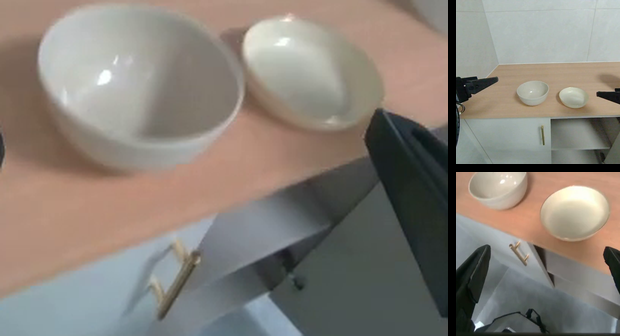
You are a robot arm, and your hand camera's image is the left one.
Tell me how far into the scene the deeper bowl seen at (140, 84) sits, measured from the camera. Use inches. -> Approximately 16.0 in
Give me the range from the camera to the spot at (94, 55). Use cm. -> Approximately 38.4 cm
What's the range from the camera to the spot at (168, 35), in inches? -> Approximately 15.8 in
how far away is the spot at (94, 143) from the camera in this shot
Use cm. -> Approximately 32.0 cm
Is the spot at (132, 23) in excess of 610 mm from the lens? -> No
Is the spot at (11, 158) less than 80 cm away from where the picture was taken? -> Yes
